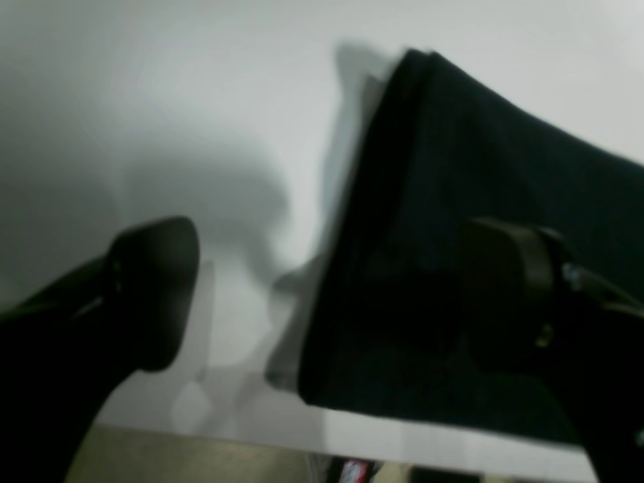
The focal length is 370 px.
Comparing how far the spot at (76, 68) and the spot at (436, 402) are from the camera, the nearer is the spot at (76, 68).
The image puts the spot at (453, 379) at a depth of 0.173 m.
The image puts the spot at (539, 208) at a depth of 0.168 m.
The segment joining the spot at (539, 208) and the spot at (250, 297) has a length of 0.139 m.
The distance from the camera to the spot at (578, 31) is 0.191 m.
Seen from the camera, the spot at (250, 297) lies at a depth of 0.158 m.
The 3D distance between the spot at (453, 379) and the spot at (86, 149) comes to 0.190 m.
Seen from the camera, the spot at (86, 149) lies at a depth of 0.149 m.
